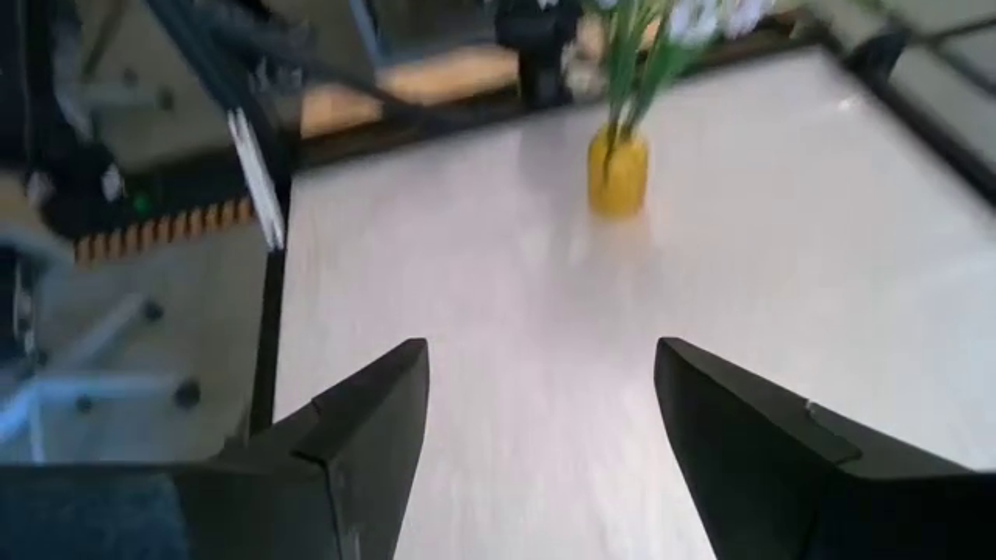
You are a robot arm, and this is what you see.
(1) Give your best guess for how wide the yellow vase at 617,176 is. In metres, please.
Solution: 0.057
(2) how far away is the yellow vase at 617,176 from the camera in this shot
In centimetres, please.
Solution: 50.4
